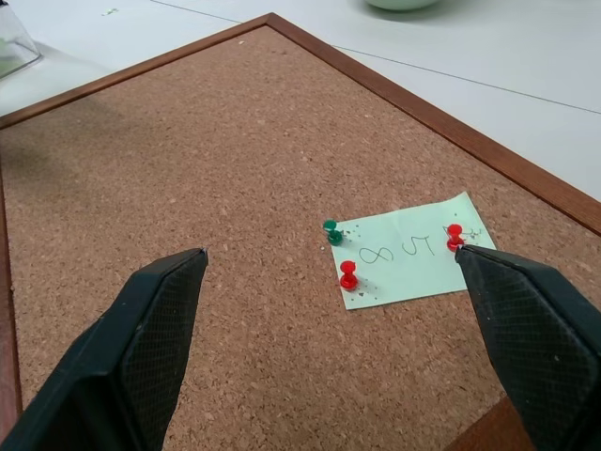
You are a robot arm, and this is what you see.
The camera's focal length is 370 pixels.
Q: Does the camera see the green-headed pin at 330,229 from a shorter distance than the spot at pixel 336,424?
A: no
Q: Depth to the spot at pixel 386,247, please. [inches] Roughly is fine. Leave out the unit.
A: 7
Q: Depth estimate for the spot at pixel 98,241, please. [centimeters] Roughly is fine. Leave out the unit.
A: 21
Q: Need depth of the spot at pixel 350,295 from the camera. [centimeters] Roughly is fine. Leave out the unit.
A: 17
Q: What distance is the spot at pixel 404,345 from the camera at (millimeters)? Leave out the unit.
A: 150
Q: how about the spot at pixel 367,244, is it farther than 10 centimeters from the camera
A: yes
